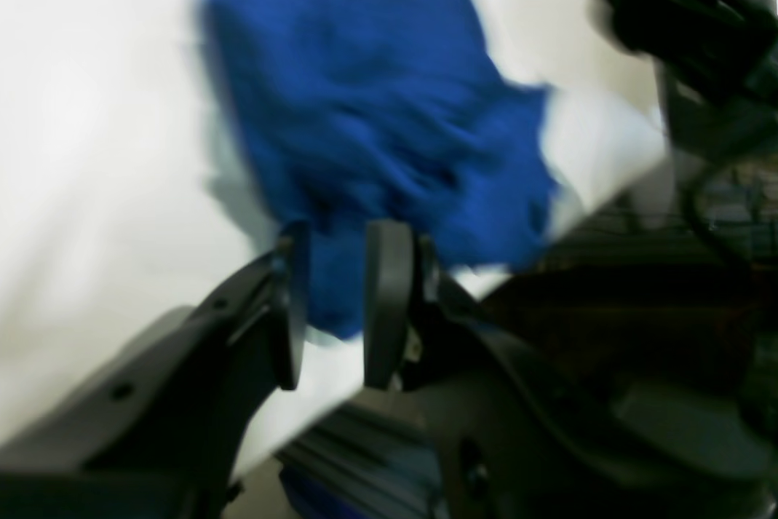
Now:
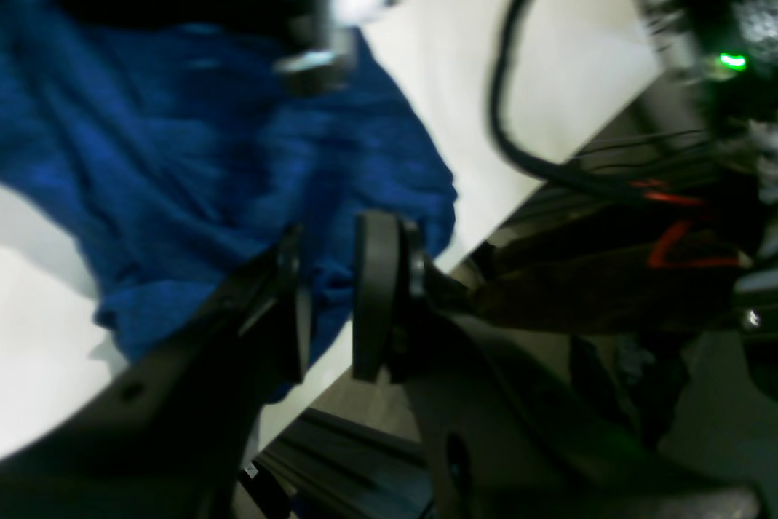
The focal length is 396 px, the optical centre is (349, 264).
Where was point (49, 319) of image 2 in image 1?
[173, 236]
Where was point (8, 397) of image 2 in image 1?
[130, 300]
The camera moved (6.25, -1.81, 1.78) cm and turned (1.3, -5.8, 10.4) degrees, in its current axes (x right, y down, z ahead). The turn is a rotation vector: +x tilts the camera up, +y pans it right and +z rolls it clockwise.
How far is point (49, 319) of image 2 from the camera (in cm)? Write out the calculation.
In image 1: (173, 236)
Lens distortion: small
Corrected for the turn = (173, 236) rotated by (-1.3, 5.8, -10.4) degrees = (218, 273)
Disparity in x = 218 - 49 = 169 px
Pixels from centre = 218 - 349 = -131 px
Depth = (focal length * move right - pixels from centre * move ahead) / disparity = (396 * 6.25 - (-131) * 1.78) / 169 = (2475 - (-233.18)) / 169 = 2708.18 / 169 = 16.0 cm
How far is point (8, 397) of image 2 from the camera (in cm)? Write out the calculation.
In image 1: (130, 300)
Lens distortion: small
Corrected for the turn = (130, 300) rotated by (-1.3, 5.8, -10.4) degrees = (189, 341)
Disparity in x = 189 - 8 = 181 px
Pixels from centre = 189 - 349 = -160 px
Depth = (focal length * move right - pixels from centre * move ahead) / disparity = (396 * 6.25 - (-160) * 1.78) / 181 = (2475 - (-284.8)) / 181 = 2759.8 / 181 = 15.2 cm
